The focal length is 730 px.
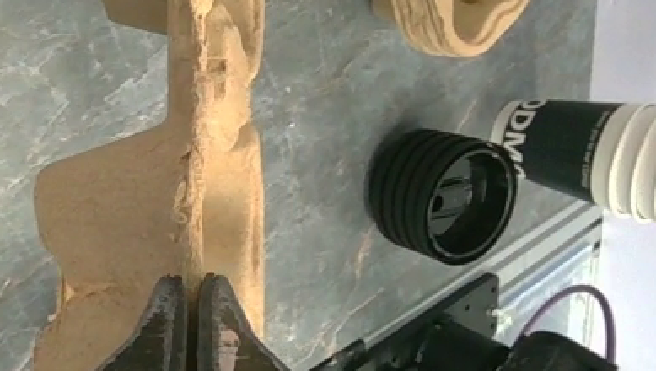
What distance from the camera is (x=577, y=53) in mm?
726

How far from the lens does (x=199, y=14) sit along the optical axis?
153mm

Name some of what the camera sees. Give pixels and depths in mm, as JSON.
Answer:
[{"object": "single pulp cup carrier", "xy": [112, 201], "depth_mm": 156}]

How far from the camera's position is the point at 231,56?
161mm

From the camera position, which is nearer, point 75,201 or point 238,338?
point 238,338

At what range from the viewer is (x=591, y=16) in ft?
2.385

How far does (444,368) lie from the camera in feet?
2.023

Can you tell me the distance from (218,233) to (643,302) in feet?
2.617

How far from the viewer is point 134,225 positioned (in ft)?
0.502

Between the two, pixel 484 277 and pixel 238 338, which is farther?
pixel 484 277

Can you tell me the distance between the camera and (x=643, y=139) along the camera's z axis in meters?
0.565

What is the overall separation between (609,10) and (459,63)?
0.232 m

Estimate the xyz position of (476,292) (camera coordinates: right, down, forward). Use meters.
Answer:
(0.129, 0.097, 0.686)

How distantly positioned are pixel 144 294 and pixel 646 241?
77.1 cm

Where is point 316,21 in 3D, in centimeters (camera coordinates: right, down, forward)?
(-1.0, -10.4, 46.9)

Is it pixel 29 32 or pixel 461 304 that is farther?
pixel 461 304

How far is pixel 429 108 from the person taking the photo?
580 mm

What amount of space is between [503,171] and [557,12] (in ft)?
0.698
